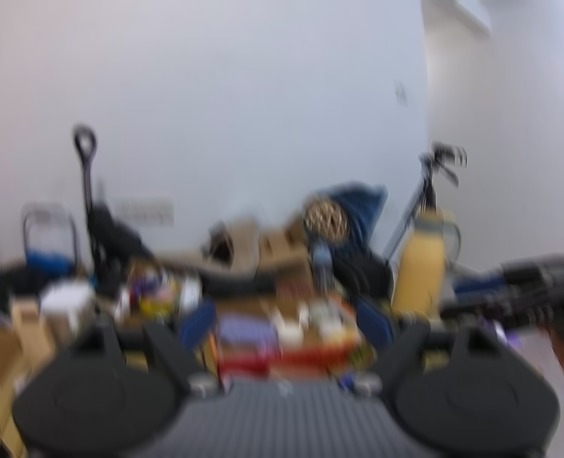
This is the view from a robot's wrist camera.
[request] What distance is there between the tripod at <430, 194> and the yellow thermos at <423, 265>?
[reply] 0.645 m
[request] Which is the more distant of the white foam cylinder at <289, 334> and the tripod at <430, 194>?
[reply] the tripod
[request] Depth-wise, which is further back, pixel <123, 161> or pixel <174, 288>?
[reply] pixel <123, 161>
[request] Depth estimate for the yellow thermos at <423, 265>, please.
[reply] 0.663 m
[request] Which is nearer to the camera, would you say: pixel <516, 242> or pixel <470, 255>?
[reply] pixel <516, 242>
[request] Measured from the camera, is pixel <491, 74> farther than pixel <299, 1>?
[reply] yes
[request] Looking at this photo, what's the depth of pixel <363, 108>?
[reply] 1.294 m
